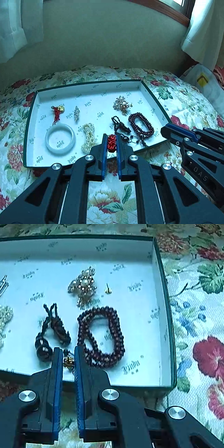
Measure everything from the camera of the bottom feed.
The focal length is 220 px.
Q: distance between the gold stud @ x=108, y=289 and the spot at pixel x=160, y=366?
Answer:
Approx. 0.114 metres.
Relative to the camera, is the gold stud @ x=108, y=289 nearer than the spot at pixel x=221, y=248? (yes/no)
Answer:
Yes.
please estimate depth for the spot at pixel x=160, y=366
Answer:
Approx. 0.209 metres.
What's the depth of the spot at pixel x=90, y=358 in this frame?
Answer:
Approx. 0.205 metres.
